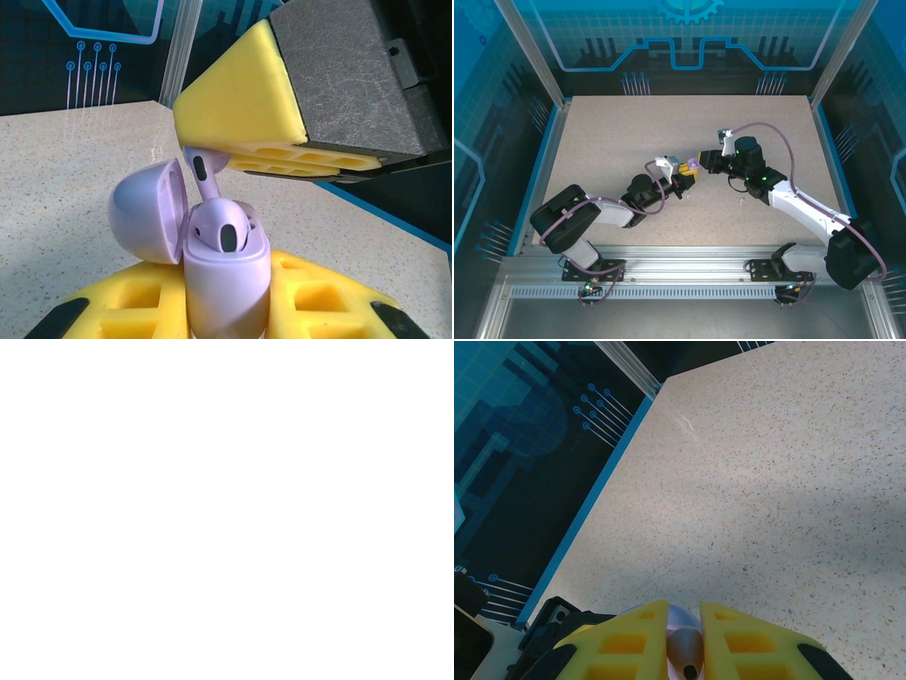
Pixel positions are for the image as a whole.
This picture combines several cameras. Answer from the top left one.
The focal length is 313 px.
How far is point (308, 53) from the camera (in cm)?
8.2
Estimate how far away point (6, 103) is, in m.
0.517
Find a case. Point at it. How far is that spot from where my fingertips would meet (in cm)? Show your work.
Where the fingertips would meet: at (228, 267), depth: about 9.3 cm
Case: at (226, 293), depth: about 6.6 cm
Forward = object depth - fingertip depth = 6.6 - 9.3 = -2.7 cm
Right of the fingertips: about -0.1 cm
Down from the fingertips: about -0.4 cm
Distance = sqrt(forward^2 + right^2 + down^2) = sqrt((-2.7)^2 + (-0.1)^2 + (-0.4)^2) = 2.7 cm
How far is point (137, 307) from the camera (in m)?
0.071
